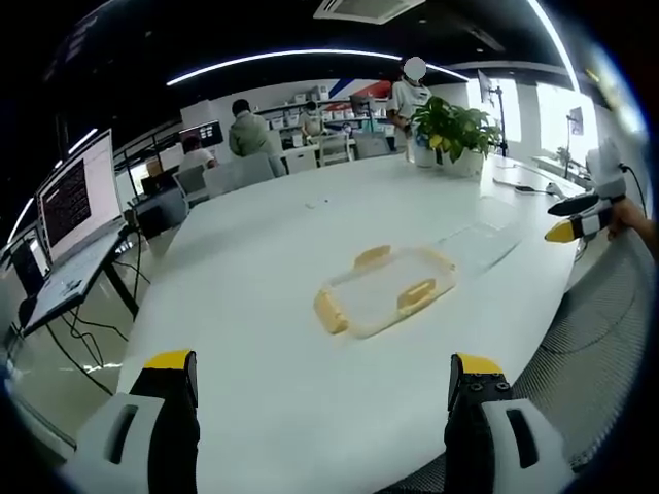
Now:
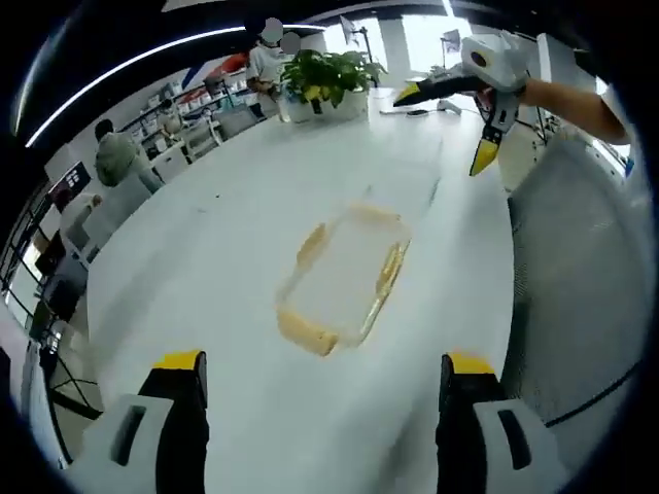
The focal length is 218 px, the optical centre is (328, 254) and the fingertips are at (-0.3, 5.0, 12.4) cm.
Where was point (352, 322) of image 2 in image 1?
[367, 320]
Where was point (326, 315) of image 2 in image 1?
[351, 307]
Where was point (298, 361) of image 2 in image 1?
[311, 331]
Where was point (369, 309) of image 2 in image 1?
[386, 317]
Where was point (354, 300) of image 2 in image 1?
[379, 307]
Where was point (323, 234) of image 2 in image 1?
[385, 253]
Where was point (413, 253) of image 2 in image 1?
[449, 298]
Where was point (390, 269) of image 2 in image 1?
[417, 294]
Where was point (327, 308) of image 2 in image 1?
[356, 303]
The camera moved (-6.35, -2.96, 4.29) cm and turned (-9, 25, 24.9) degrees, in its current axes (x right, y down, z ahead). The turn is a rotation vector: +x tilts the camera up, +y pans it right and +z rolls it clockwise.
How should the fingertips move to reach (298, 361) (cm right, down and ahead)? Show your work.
Match in image 1: (311, 331)
Lens distortion: too large to triangulate
Depth ≈ 19.1 cm
Right of the camera ≈ -2.9 cm
Down from the camera ≈ 10.4 cm
Offset = (right, down, depth) − fingertips = (-2.9, 10.4, 19.1) − (-0.3, 5.0, 12.4) = (-2.6, 5.4, 6.7) cm
Is that point where the fingertips would close? no
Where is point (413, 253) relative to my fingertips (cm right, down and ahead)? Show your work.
Match in image 1: (449, 298)
Lens distortion: too large to triangulate
Depth ≈ 24.8 cm
Right of the camera ≈ 10.2 cm
Down from the camera ≈ -0.1 cm
Offset = (right, down, depth) − fingertips = (10.2, -0.1, 24.8) − (-0.3, 5.0, 12.4) = (10.5, -5.1, 12.4) cm
Is that point where the fingertips would close? no
